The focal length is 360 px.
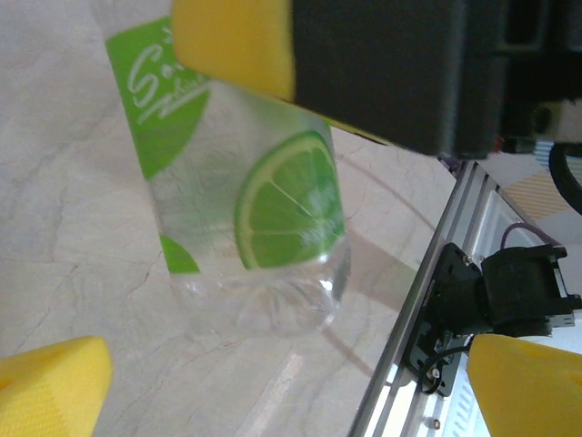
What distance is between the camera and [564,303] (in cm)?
31.3

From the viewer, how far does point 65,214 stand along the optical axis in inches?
11.44

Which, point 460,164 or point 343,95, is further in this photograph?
point 460,164

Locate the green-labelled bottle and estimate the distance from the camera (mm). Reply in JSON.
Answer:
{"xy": [264, 218], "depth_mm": 104}

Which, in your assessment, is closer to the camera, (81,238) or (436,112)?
(436,112)

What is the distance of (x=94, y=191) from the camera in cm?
30.8

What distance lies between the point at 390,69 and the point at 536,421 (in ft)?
0.242

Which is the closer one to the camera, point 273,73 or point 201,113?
point 273,73

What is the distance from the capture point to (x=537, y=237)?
64.5 cm

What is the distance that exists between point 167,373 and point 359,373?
0.192 meters

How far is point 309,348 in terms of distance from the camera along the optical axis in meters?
0.349

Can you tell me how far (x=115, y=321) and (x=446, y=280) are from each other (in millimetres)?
391

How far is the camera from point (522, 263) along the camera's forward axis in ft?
1.134

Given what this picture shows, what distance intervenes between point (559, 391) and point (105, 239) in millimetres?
308

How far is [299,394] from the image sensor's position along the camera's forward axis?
12.88 inches

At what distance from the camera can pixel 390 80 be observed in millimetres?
65

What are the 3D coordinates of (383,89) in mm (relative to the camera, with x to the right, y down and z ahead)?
(18, -24, 66)

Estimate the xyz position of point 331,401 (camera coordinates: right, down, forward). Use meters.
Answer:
(0.044, 0.173, 0.340)
